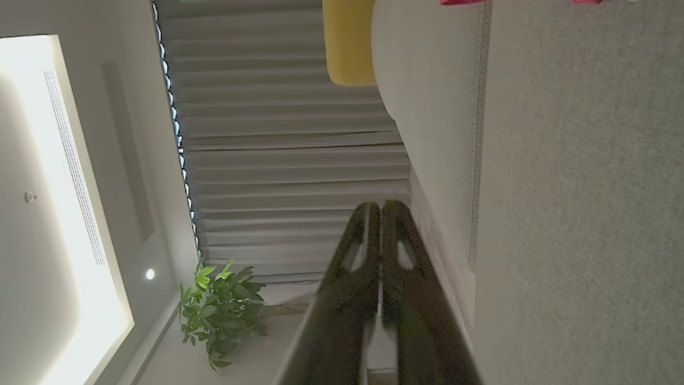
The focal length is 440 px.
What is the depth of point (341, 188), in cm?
391.1
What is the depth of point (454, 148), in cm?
62.3
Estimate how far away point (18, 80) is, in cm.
250.5
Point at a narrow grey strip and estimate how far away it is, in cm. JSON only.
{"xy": [50, 75], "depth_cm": 269.9}
